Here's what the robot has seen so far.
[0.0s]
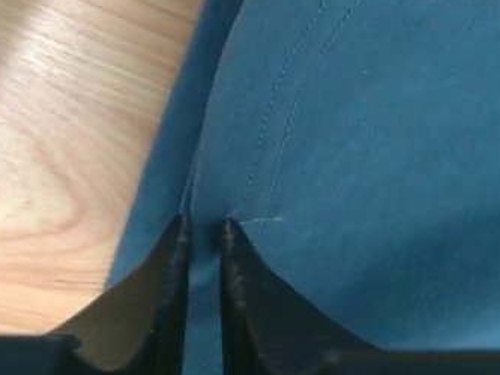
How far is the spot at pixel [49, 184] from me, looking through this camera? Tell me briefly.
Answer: Somewhere near 14.5 centimetres.
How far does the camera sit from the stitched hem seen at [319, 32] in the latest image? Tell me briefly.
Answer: 13.7 centimetres, roughly.
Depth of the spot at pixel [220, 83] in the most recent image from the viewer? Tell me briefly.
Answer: Roughly 13.9 centimetres.
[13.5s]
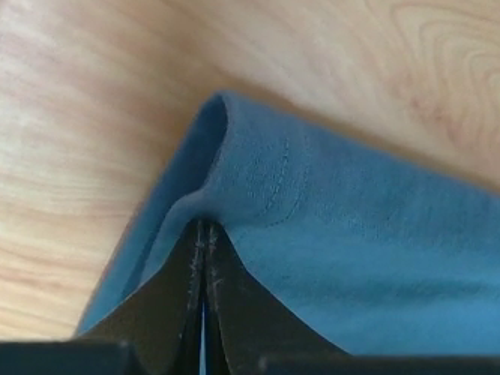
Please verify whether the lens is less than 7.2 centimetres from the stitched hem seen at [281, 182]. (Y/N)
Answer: N
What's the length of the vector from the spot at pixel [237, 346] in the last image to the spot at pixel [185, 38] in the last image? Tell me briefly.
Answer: Looks like 7.8 centimetres.
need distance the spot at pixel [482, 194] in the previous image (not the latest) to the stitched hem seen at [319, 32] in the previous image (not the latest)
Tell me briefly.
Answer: My estimate is 6.6 centimetres.
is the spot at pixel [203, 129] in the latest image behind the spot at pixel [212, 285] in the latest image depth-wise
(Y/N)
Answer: Y
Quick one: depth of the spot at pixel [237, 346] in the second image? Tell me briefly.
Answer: Roughly 7.4 centimetres.
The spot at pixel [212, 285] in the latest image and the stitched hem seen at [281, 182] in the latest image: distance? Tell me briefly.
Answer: It comes to 5.1 centimetres.
